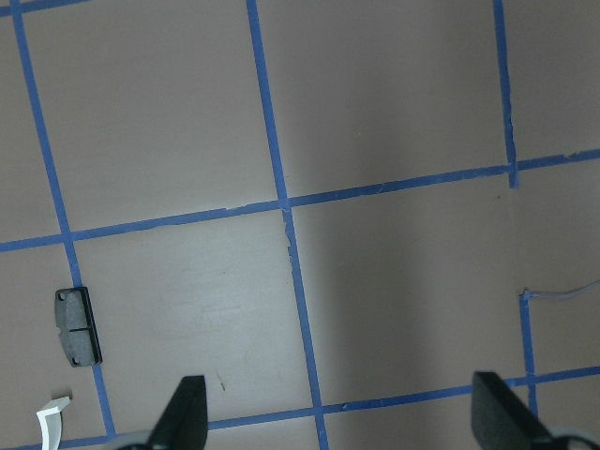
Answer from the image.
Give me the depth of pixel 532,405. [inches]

Around 19.3 inches.

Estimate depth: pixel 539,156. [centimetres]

The camera is 45.3 centimetres from pixel 539,156.

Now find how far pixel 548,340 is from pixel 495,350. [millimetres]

They're about 59 millimetres apart.

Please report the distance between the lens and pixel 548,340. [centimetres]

Depth: 48.0 centimetres.

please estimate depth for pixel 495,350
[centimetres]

Depth: 48.3 centimetres.

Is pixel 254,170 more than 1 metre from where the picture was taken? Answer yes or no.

no

